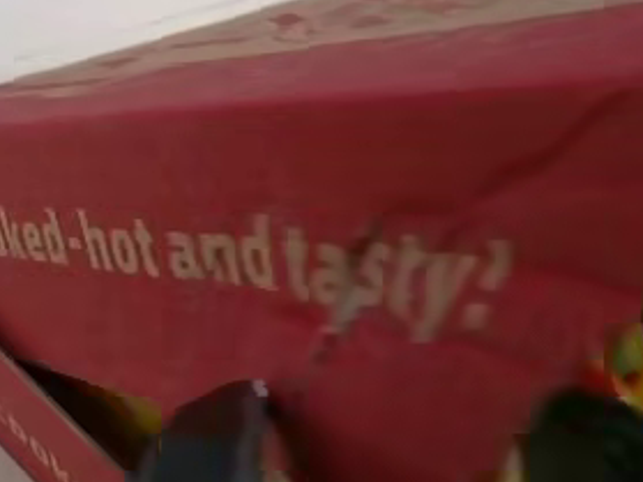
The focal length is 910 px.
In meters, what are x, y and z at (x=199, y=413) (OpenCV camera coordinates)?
(-0.012, 0.017, 0.089)

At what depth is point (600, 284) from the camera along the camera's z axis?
7.0 cm

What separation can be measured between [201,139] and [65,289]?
5.0cm

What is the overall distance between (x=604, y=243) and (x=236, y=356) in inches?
2.10

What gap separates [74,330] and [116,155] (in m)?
0.041

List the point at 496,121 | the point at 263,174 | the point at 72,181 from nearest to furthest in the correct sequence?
1. the point at 496,121
2. the point at 263,174
3. the point at 72,181

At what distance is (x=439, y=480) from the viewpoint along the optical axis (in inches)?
3.50

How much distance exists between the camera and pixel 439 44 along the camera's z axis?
0.095 meters

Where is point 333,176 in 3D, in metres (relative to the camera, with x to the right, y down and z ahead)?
(0.001, -0.006, 0.087)

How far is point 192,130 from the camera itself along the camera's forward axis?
0.102 meters

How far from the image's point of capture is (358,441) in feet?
0.319

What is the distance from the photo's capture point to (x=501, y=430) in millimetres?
81

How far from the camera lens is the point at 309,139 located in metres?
0.088

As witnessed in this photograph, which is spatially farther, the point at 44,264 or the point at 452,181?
the point at 44,264

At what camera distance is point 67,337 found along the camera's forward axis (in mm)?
147

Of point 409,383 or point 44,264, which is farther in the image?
point 44,264

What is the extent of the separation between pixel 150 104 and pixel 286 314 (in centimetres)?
3.0

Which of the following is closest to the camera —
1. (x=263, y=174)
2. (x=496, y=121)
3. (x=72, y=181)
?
(x=496, y=121)

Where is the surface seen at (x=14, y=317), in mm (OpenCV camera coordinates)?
(-54, 14, 160)

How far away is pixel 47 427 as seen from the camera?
0.536 feet

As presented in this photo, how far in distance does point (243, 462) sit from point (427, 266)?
0.078 ft
